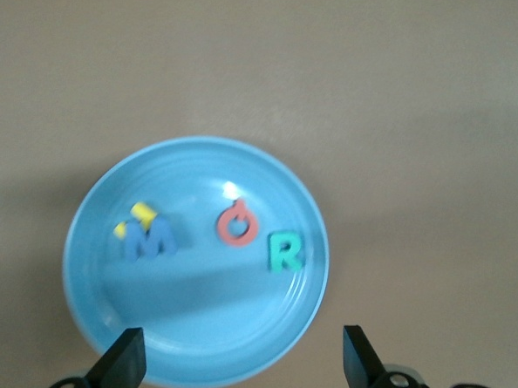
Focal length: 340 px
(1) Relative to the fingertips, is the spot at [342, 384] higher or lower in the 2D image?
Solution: The spot at [342, 384] is lower in the 2D image.
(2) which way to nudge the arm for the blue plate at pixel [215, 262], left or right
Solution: The side of the gripper that the blue plate at pixel [215, 262] is on is the left.
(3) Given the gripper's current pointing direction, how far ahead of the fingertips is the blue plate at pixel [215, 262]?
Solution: In the pointing direction, the distance still to close between the jaws and the blue plate at pixel [215, 262] is 11.3 centimeters.
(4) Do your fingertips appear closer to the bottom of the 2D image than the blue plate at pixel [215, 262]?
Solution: Yes.
